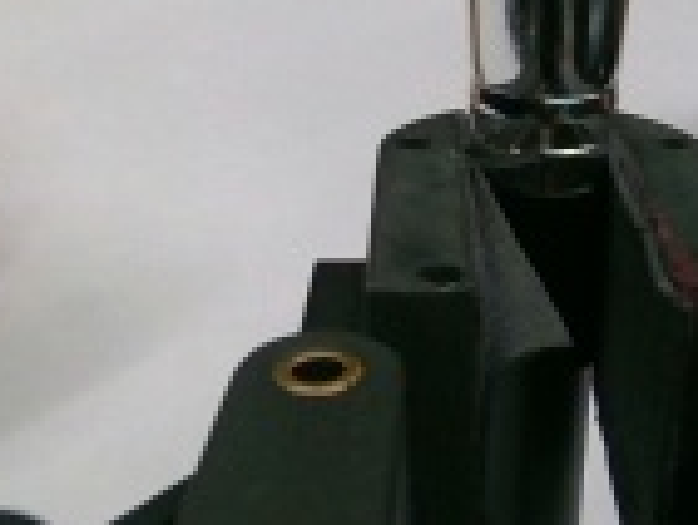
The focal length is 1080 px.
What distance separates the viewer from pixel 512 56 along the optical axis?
0.255ft

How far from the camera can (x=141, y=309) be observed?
24.3 centimetres

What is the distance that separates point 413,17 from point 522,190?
311 millimetres

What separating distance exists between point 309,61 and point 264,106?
0.03 m

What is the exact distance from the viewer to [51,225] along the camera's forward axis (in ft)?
0.87

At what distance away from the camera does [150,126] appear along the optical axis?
1.009 ft

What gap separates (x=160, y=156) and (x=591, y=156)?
0.23 metres

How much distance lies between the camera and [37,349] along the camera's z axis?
231 millimetres

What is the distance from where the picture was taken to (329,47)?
1.172 feet

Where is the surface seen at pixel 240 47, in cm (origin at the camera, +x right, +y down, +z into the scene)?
(-3.5, -7.1, 35.3)

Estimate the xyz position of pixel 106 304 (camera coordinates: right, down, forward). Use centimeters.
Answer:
(-5.3, 0.9, 24.4)

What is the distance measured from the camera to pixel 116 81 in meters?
0.33

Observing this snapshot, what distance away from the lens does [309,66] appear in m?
0.34

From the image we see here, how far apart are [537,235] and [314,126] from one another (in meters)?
0.23

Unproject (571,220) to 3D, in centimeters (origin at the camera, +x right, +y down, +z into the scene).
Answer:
(1.8, -0.3, 8.4)

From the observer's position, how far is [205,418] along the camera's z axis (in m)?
0.22

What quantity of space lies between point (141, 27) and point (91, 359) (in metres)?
0.17

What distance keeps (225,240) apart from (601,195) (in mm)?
190
